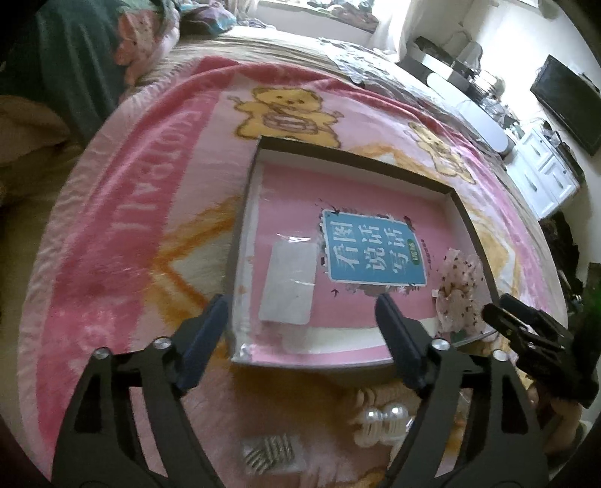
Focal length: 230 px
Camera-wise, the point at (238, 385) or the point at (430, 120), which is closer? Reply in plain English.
Closer: the point at (238, 385)
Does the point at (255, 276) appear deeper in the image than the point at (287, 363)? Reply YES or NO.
YES.
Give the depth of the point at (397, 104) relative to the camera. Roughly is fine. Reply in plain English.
It's 20 inches away.
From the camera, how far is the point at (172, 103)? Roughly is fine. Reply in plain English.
Its depth is about 11 inches.
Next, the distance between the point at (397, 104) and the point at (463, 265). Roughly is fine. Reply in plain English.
That's roughly 20 inches.
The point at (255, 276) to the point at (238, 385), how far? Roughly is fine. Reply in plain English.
About 4 inches.
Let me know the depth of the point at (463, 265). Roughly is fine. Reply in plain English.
It's about 8 inches away.
